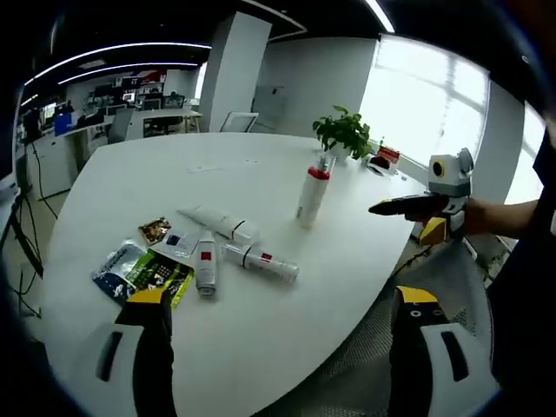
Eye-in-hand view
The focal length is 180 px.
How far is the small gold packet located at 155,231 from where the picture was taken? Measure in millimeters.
Around 284 millimeters
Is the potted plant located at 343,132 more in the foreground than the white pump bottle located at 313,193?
No
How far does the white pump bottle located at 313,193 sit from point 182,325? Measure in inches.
Around 12.7 inches
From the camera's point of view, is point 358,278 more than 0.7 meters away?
No
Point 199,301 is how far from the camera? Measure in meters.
Around 0.207 meters
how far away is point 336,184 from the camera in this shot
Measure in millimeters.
Around 697 millimeters
